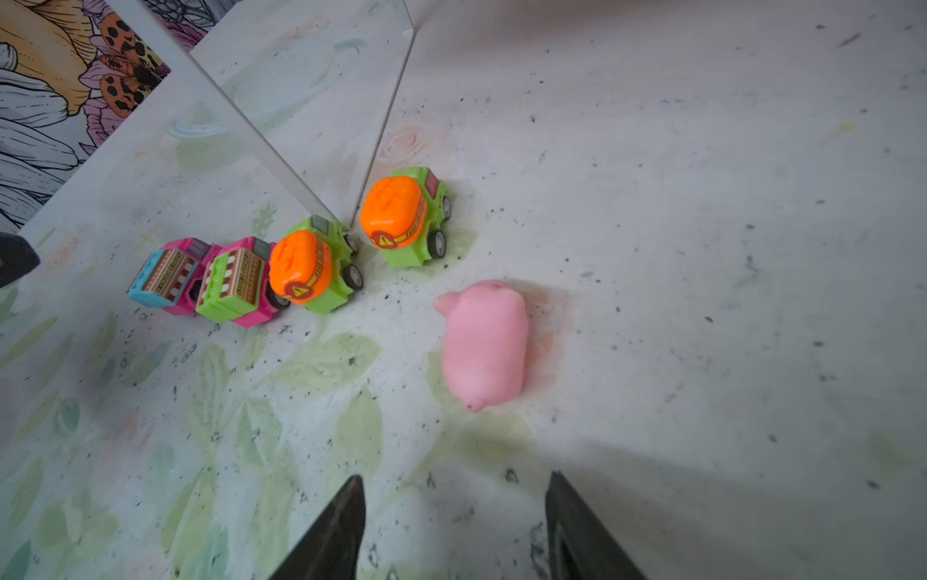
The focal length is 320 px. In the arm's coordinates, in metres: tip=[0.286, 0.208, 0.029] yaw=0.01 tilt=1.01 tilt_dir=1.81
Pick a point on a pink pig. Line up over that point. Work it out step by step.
Pink pig: pixel (484, 346)
Spot straight below the gripper: (474, 493)
Error right in the picture ≈ 0.012 m
Error up in the picture ≈ 0.040 m
Picture right, in the arm's axes = (cos(yaw), sin(yaw)) = (cos(0.01), sin(0.01)) = (1.000, 0.010)
Picture up, in the arm's axes = (-sin(yaw), cos(yaw)) = (-0.010, 1.000)
Move = error right * picture right + error up * picture up = 0.012 * (1.000, 0.010) + 0.040 * (-0.010, 1.000) = (0.012, 0.040) m
Target = tip + move = (0.286, 0.208) + (0.012, 0.040) = (0.298, 0.248) m
Distance to move = sqrt(0.012^2 + 0.040^2) = 0.042 m
Lined up to begin with (within 0.02 m)? 0.042 >= 0.02, so no
